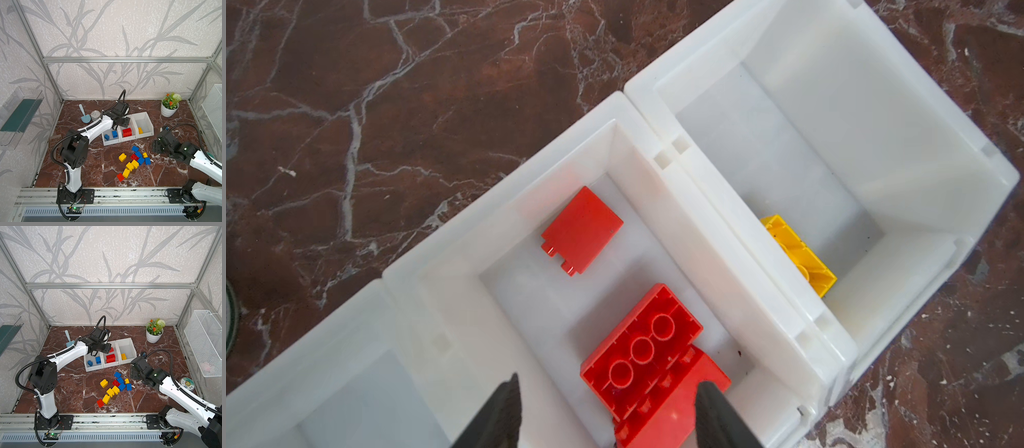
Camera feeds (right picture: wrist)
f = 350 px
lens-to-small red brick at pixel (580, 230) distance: 0.201 m
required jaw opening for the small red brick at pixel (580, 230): 0.038 m
